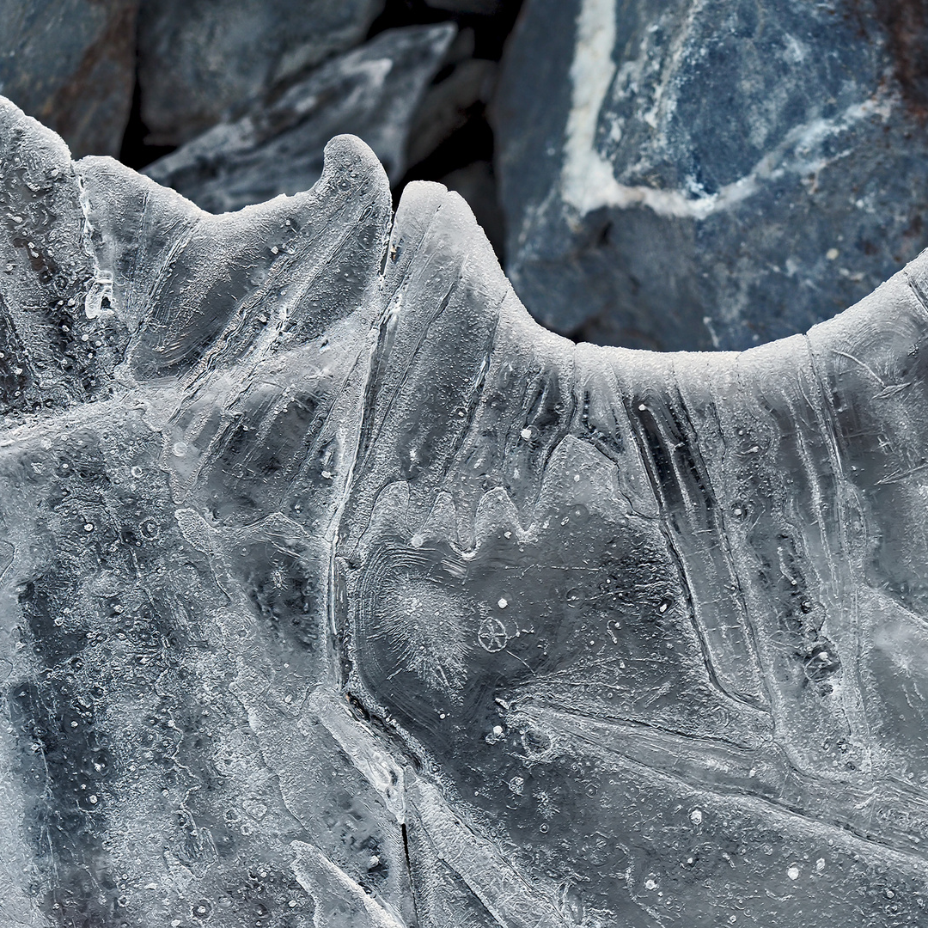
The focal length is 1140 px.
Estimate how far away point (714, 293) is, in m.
0.258
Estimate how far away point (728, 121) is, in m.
0.249
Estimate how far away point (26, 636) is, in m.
0.217
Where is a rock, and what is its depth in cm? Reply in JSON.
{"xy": [311, 121], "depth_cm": 28.8}
